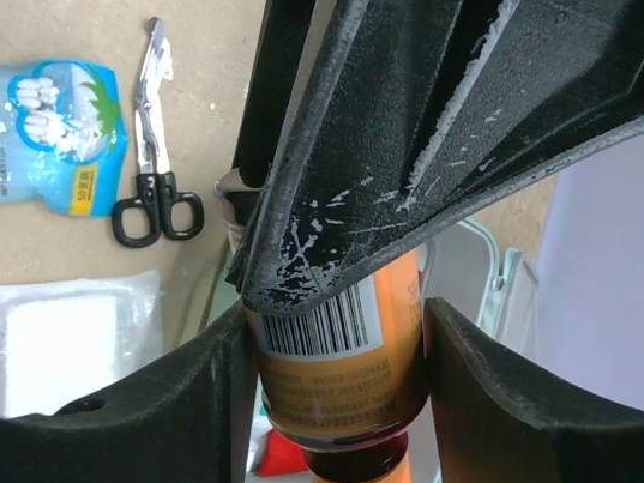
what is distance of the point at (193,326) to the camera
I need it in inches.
around 15 inches
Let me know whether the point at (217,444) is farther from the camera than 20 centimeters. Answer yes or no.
no
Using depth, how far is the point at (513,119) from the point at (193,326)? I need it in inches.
around 13 inches
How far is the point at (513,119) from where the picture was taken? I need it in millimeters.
around 91 millimeters
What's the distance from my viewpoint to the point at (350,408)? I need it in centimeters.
around 12 centimeters
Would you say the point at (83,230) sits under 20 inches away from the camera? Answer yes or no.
yes
